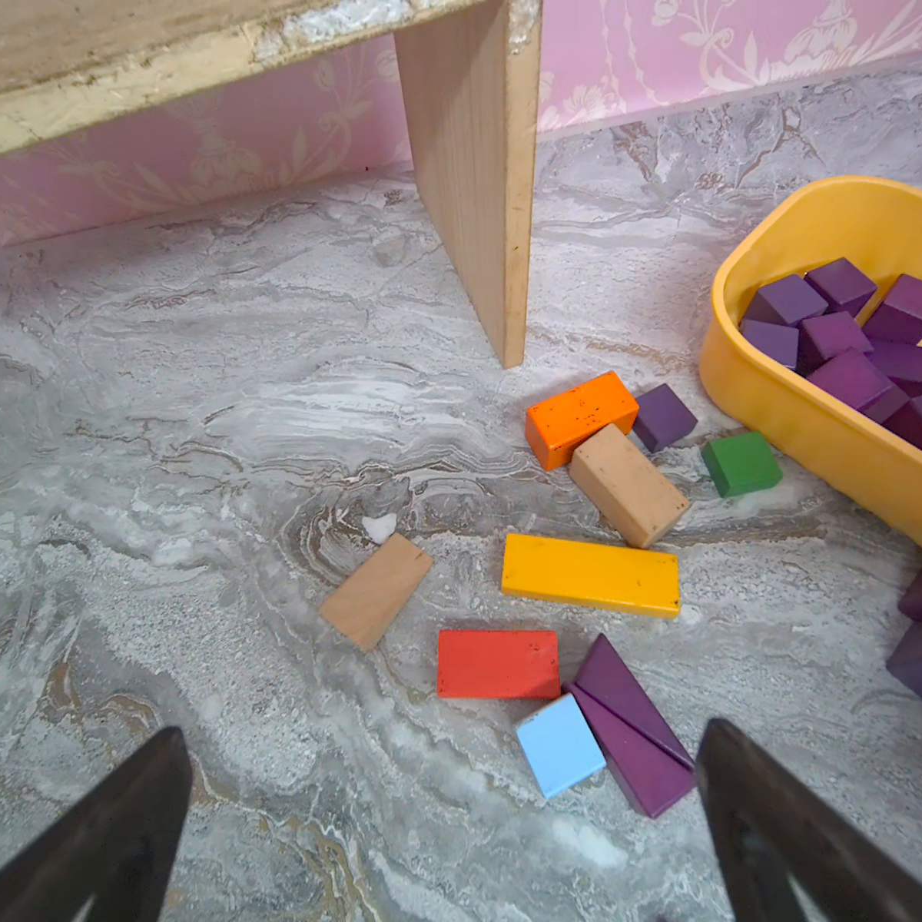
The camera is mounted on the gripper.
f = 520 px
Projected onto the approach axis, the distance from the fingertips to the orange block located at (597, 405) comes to 22cm.
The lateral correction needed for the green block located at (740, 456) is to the right.
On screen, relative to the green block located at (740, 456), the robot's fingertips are lower.
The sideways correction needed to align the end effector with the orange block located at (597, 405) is 9cm to the right.
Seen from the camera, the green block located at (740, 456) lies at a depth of 29cm.
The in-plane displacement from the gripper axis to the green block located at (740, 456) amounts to 17cm to the right and 5cm down.
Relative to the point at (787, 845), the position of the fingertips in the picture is higher.
